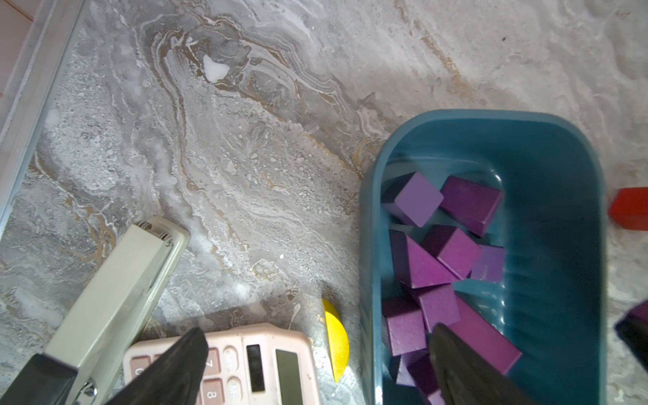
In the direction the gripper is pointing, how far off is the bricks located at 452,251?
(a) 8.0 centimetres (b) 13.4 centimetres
a
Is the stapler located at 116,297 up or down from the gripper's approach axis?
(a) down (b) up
a
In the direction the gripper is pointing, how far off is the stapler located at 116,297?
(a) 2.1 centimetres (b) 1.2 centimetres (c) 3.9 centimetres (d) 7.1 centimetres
c
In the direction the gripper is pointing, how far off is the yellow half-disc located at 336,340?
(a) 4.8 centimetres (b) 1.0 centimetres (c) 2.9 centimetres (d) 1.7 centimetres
a
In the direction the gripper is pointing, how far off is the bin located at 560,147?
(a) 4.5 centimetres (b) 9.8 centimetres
b
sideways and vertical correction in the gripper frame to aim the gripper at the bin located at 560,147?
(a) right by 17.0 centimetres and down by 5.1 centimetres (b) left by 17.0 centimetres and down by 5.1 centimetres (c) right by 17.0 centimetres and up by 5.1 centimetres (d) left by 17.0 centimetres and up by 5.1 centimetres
c
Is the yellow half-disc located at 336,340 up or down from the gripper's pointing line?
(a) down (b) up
a
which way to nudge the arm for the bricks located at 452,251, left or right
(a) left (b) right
b
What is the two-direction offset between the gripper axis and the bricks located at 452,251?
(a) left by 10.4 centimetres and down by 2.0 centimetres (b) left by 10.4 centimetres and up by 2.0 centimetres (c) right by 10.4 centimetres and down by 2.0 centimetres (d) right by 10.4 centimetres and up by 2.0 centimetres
c
